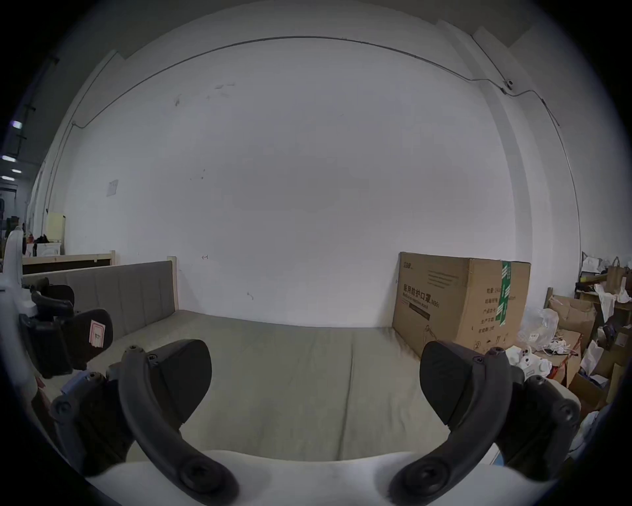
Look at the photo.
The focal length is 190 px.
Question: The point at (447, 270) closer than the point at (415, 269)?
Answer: yep

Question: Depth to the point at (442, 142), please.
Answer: approx. 105.6 cm

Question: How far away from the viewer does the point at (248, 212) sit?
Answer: approx. 108.5 cm

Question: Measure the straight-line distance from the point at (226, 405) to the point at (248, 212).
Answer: approx. 99.8 cm

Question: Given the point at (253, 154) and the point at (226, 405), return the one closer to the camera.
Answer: the point at (226, 405)

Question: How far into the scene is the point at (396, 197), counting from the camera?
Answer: approx. 108.1 cm

